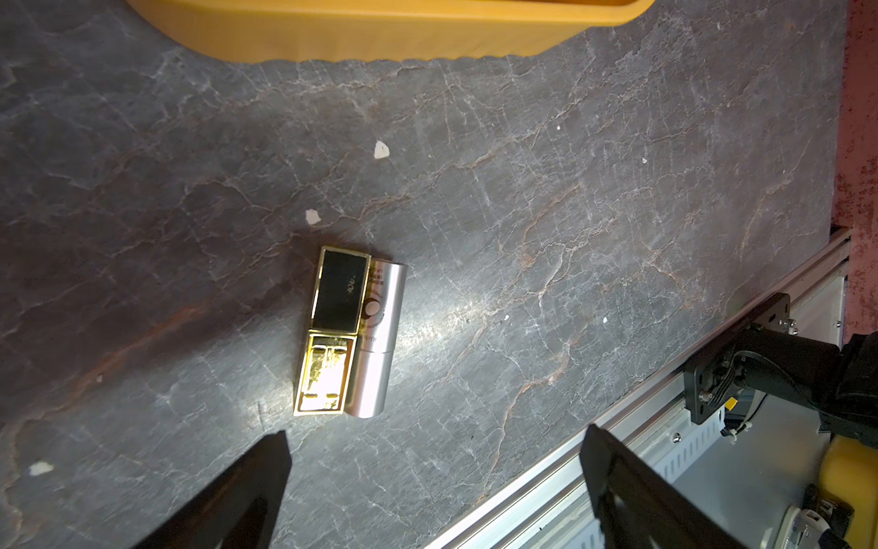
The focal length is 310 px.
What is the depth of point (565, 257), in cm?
23.0
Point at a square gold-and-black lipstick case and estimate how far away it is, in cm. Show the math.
Pixel: (343, 266)
Edges: (319, 413), (346, 249)
Size in the image = √((346 − 319)² + (413 − 249)²) = 166 px
True size ≈ 7.5 cm
Depth = focal length × true size ÷ size in the image = 310 × 7.5 ÷ 166 = 14.0 cm
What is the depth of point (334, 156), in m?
0.156
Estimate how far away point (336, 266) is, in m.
0.142
